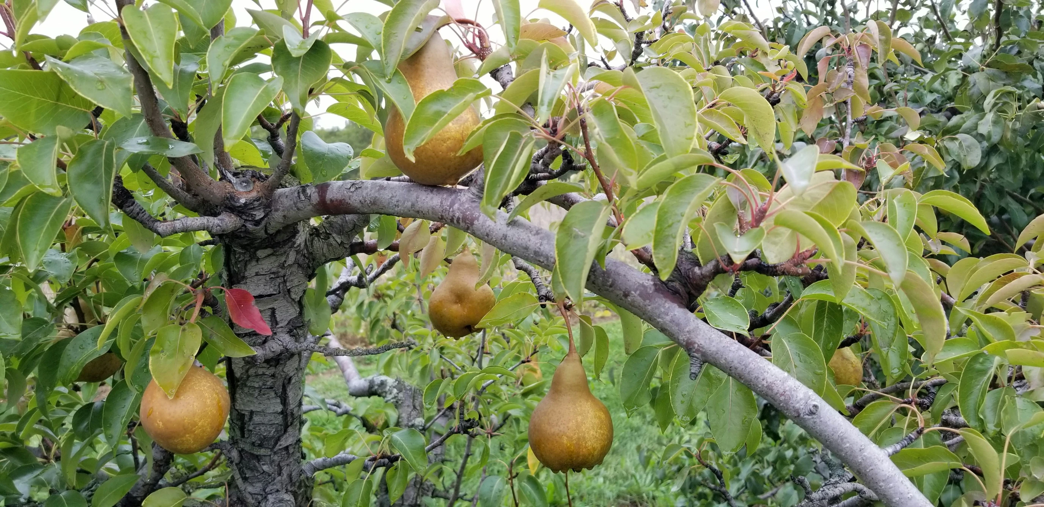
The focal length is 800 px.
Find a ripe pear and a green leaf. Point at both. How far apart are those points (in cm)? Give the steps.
Ripe pear: at (447, 139), depth ~ 62.0 cm
Green leaf: at (678, 218), depth ~ 49.6 cm
Offset in the image plane ~ 16.9 cm
Depth offset = 62.0 - 49.6 = 12.4 cm
Straight-line distance = sqrt(offset in the image plane**2 + depth offset**2) = sqrt(16.9**2 + 12.4**2) = 21.0 cm
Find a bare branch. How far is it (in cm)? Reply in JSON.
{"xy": [171, 226], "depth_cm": 67.3}
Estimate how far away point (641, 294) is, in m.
0.573
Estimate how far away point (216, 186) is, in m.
0.724
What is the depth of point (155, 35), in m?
0.536
